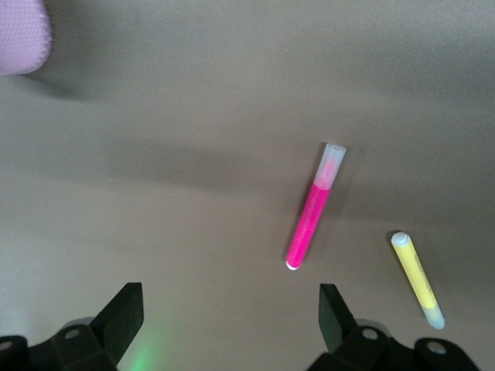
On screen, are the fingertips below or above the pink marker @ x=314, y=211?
In the photo, the fingertips are below the pink marker @ x=314, y=211.
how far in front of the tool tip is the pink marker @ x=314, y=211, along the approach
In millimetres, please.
Close to 102 millimetres.
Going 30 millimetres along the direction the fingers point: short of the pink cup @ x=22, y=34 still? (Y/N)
Y
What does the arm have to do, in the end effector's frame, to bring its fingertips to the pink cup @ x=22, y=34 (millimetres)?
The fingertips will meet the pink cup @ x=22, y=34 after a gripper-frame move of 157 millimetres to the left, 170 millimetres up and 69 millimetres forward.
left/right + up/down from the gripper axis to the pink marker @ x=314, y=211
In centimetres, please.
The alignment correction needed for the pink marker @ x=314, y=211 in the end effector's frame is 6.7 centimetres to the right and 3.4 centimetres up.
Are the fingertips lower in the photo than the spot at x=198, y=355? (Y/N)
N.
